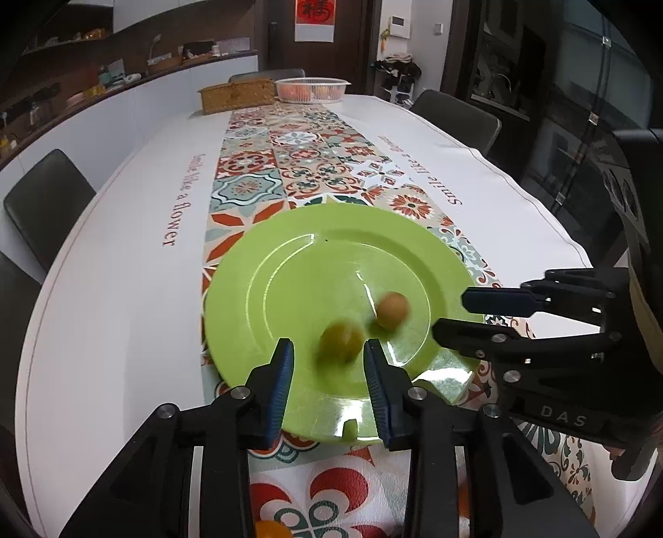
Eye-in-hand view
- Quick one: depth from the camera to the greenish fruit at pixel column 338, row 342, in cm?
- 15.9 centimetres.
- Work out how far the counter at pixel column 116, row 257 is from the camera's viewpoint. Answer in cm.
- 23.0 centimetres.
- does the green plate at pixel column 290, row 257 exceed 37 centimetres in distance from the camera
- No.
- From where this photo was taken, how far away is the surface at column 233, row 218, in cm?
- 27.2 centimetres.
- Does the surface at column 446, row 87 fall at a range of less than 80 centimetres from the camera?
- No.
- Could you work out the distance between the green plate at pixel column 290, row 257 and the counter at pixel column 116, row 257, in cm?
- 22.5 centimetres.
